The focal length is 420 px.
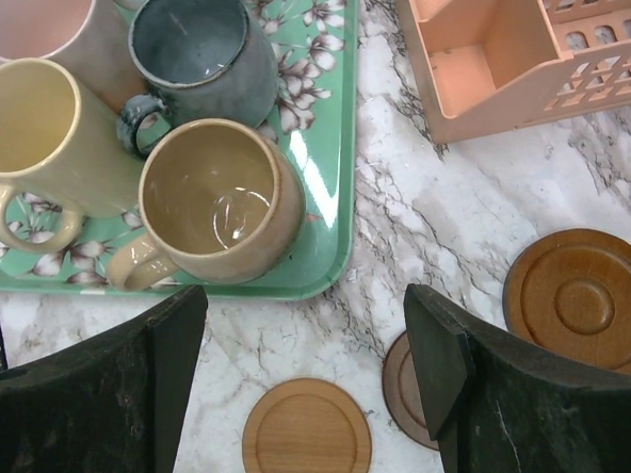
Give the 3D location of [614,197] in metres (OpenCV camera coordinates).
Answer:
(0.227, -0.030, 0.311)

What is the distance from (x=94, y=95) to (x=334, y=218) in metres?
0.186

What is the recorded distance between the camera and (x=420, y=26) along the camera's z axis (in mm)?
317

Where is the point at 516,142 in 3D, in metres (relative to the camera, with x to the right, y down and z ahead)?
(0.159, -0.075, 0.328)

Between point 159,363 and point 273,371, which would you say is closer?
point 159,363

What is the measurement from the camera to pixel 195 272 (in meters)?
0.246

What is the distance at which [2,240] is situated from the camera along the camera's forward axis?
0.890ft

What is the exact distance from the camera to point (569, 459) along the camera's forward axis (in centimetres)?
5.7

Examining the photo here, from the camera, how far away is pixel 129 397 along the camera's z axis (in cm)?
8.9

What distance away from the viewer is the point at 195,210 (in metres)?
0.296

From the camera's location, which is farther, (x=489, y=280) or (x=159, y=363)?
(x=489, y=280)

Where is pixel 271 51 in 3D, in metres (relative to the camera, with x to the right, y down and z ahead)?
(-0.031, -0.132, 0.300)

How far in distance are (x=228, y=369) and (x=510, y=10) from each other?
0.326 meters

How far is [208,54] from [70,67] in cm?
9.4

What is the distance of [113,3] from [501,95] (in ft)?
0.922

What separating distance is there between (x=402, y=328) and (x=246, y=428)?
0.131 m

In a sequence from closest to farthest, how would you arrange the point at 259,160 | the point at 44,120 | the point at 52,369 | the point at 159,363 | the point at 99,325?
the point at 52,369, the point at 159,363, the point at 259,160, the point at 44,120, the point at 99,325

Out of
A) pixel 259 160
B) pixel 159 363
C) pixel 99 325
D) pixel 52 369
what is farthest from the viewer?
pixel 99 325

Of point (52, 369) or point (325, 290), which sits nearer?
point (52, 369)

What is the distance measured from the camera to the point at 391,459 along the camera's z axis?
0.284m

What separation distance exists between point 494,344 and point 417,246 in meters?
0.233

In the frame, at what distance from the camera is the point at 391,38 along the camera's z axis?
0.359 meters

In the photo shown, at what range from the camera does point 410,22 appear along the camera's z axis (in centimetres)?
32.7
